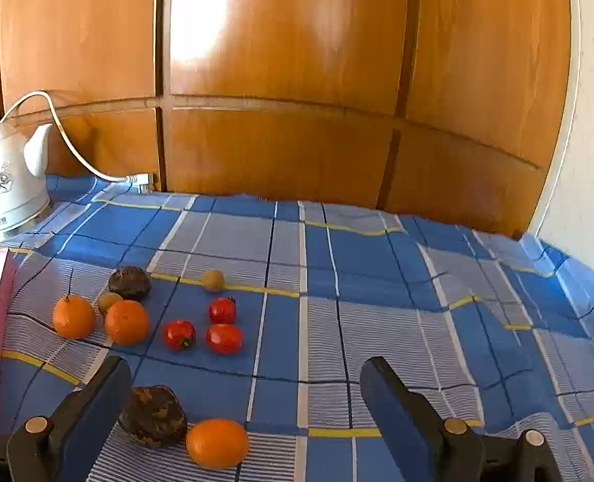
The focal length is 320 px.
What distance separates the spot at (165, 16) from the camera (inches)?
Answer:
14.7
What's the distance from my viewpoint to the spot at (318, 55) (inches)?
Answer:
16.8
What's the range from the camera to the dark brown fruit seen at (130, 283) (inches)?
Answer:
10.9
What's the distance to the white ceramic kettle seen at (1, 187) from the camera position (inches)?
Answer:
11.7
What is the depth value of the spot at (305, 400) (inches)?
Answer:
8.9
What's the z-distance of the spot at (457, 177) from the camera (inches)?
Answer:
21.0
